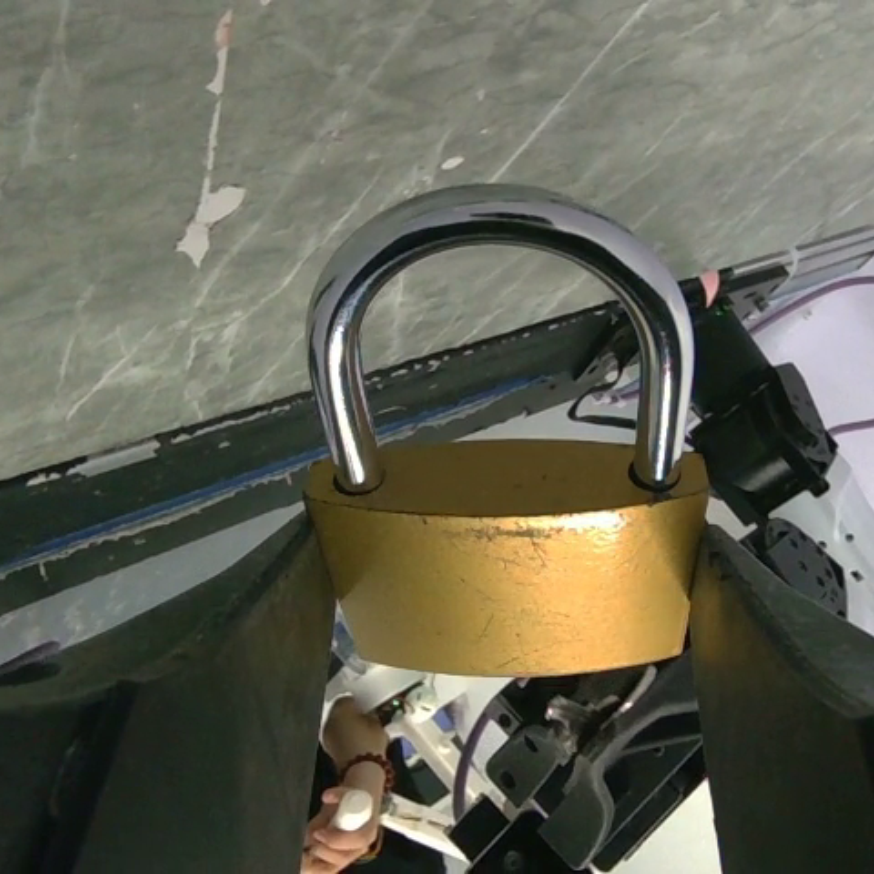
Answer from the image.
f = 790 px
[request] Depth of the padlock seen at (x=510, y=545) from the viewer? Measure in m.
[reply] 0.120 m
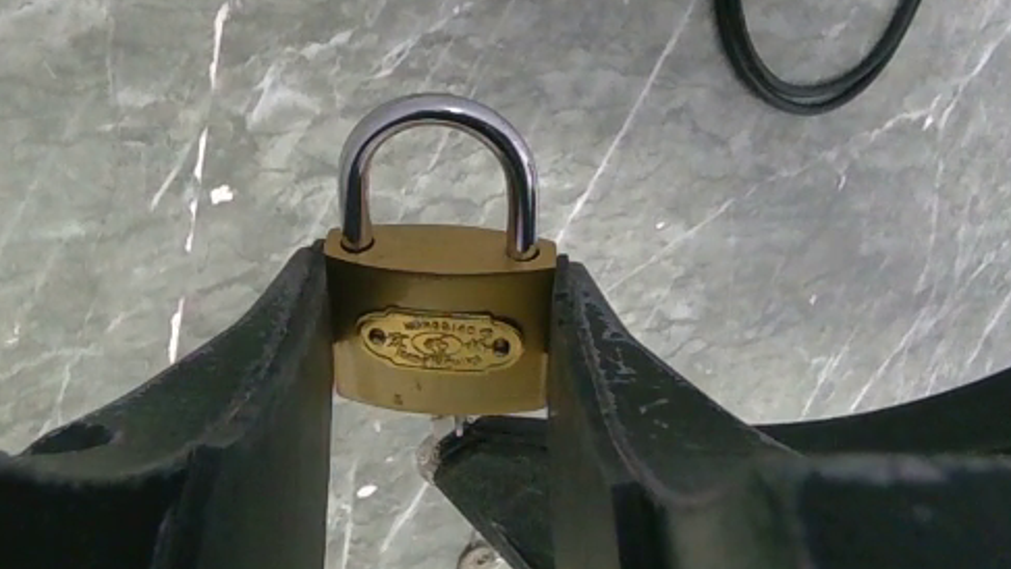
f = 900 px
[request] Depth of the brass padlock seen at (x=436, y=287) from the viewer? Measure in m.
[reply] 0.134 m
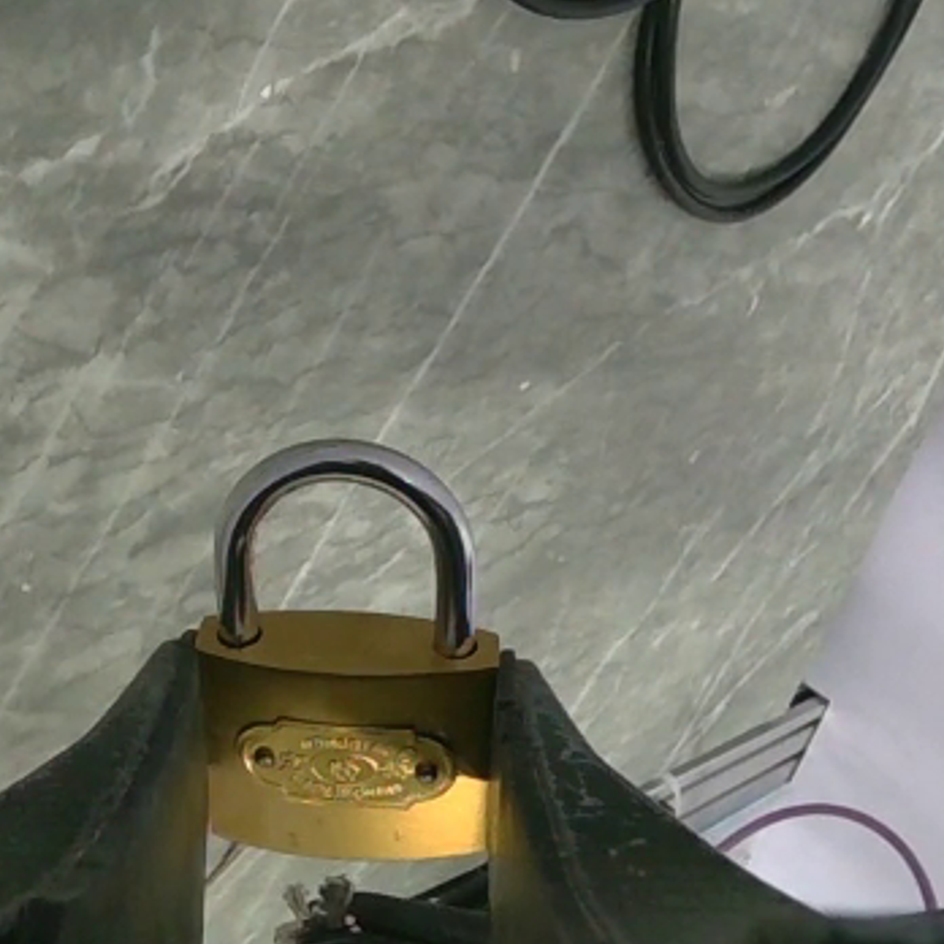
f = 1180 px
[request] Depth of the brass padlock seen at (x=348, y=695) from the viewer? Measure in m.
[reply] 0.137 m
